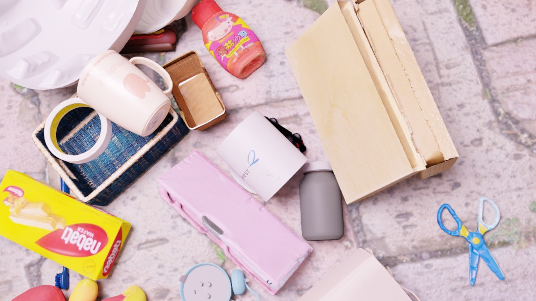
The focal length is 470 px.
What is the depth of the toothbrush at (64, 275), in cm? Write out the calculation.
Opposite edges: (63, 180), (61, 289)
True span across the view ≈ 16.9 cm
Span in pixels = √((63 − 61)² + (289 − 180)²) = 109 px
Depth = focal length × true span ÷ span in pixels = 470 × 16.9 ÷ 109 = 72.9 cm
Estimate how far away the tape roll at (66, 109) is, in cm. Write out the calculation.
Opposite edges: (49, 113), (102, 153)
True span across the view ≈ 9.4 cm
Span in pixels = √((102 − 49)² + (153 − 113)²) = 66 px
Depth = focal length × true span ÷ span in pixels = 470 × 9.4 ÷ 66 = 66.9 cm
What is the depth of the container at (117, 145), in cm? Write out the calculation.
Opposite edges: (63, 190), (165, 100)
True span across the view ≈ 20.8 cm
Span in pixels = √((165 − 63)² + (190 − 100)²) = 136 px
Depth = focal length × true span ÷ span in pixels = 470 × 20.8 ÷ 136 = 71.9 cm
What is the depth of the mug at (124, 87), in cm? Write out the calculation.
Opposite edges: (85, 66), (168, 112)
True span across the view ≈ 13.1 cm
Span in pixels = √((168 − 85)² + (112 − 66)²) = 95 px
Depth = focal length × true span ÷ span in pixels = 470 × 13.1 ÷ 95 = 64.8 cm
